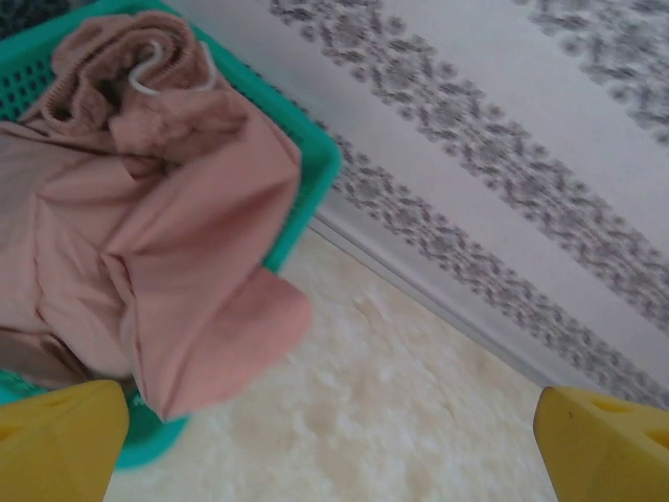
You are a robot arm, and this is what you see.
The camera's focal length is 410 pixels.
> Drag the pink shorts at <179, 231> horizontally toward the nearest side edge of the frame. Which of its sides is at the front, right or left?
left
> Swinging the camera left or right: which one points it more away from the pink shorts at <179, 231>?
right
